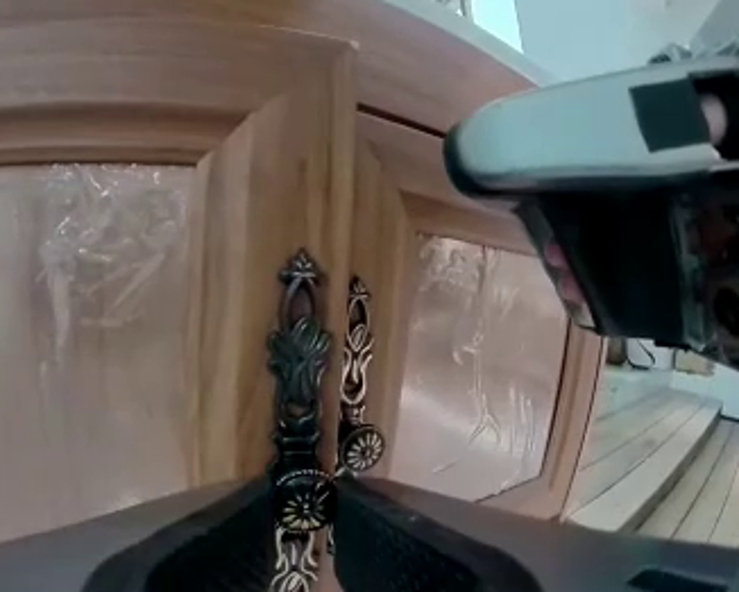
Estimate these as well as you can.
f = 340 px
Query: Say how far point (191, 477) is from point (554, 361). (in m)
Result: about 0.267 metres
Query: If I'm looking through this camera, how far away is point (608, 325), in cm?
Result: about 13.5 centimetres
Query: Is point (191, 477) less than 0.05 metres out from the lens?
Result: no
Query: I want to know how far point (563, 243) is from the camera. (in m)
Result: about 0.129 metres
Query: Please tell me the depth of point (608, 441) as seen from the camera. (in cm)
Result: about 95.6 centimetres
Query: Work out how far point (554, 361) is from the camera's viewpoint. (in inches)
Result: about 10.4 inches
